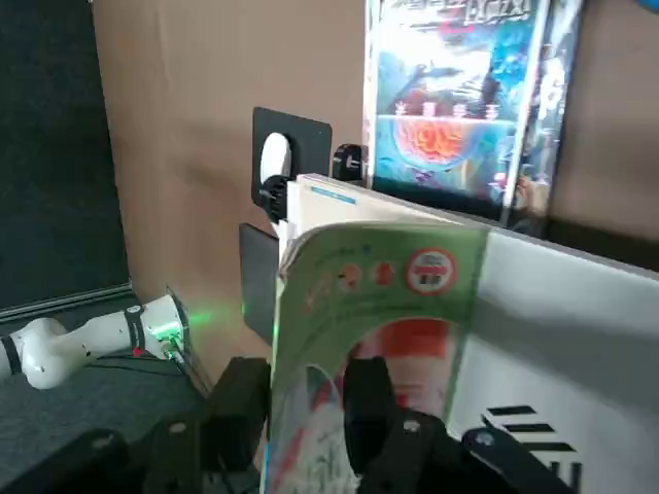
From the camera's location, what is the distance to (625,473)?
197 millimetres

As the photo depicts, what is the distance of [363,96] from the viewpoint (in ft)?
1.459

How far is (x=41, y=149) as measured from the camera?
1.471m

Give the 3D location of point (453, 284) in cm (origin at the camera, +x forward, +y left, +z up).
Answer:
(23.4, -7.1, -2.0)

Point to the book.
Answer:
(372, 310)

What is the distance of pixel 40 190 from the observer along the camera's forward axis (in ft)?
4.938

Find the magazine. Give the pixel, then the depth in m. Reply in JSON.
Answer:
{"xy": [458, 103], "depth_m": 0.336}

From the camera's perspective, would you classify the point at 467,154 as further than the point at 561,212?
Yes

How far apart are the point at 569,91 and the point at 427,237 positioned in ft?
0.589

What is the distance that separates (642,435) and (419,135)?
10.62 inches

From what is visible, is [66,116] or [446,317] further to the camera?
[66,116]

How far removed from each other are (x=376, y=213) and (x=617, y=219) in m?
0.170

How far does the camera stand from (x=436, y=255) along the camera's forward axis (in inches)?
8.65

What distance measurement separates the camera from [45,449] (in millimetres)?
1035

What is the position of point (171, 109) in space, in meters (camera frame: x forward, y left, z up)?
(0.957, 0.390, 0.342)

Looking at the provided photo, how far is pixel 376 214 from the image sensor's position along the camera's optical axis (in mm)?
283

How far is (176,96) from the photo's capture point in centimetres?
91.6

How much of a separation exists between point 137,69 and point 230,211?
2.130 ft

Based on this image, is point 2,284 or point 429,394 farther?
point 2,284
